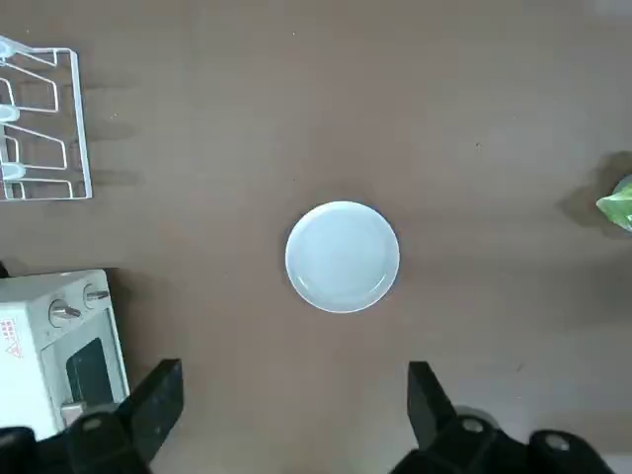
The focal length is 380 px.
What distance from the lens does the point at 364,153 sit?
0.618 meters

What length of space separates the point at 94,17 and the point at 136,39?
71mm

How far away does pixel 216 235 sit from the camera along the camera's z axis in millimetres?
640

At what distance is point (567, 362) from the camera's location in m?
0.676

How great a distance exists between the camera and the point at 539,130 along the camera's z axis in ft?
2.003

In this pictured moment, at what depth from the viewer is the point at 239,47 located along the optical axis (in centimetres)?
59.2

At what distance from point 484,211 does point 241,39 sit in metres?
0.476

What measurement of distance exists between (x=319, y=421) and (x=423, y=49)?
65.5cm

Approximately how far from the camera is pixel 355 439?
70.3 cm

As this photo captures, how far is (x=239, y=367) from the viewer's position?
2.229ft

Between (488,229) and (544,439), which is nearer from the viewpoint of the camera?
(544,439)

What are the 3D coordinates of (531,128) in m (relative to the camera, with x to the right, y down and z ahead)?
(0.343, -0.182, 0.610)

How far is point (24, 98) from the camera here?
605mm

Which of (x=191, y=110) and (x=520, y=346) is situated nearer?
(x=191, y=110)

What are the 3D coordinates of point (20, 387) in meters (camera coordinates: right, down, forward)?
(-0.363, 0.177, 0.464)

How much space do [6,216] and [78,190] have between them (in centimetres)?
13.4

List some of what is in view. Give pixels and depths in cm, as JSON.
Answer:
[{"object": "larger grey dish", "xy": [342, 257], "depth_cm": 63.8}]

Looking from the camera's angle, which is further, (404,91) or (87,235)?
(87,235)
